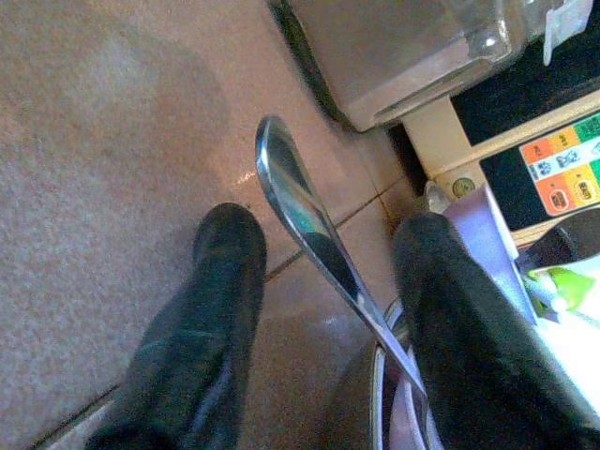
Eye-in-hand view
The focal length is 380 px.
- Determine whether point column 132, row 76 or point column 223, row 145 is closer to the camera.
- point column 132, row 76
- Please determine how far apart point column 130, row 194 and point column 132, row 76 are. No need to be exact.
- approx. 4 centimetres
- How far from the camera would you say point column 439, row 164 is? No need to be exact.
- approx. 34 centimetres
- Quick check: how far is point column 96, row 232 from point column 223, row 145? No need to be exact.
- approx. 7 centimetres
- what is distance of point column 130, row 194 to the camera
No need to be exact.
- approx. 10 centimetres
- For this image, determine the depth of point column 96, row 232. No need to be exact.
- approx. 9 centimetres
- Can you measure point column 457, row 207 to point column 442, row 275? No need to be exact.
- approx. 20 centimetres
